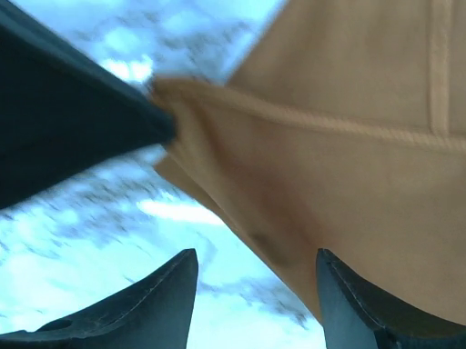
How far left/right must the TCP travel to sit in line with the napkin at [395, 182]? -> Looks like 2.9 inches right.
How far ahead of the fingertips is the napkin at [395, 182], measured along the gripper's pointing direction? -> About 2.2 inches, forward only.
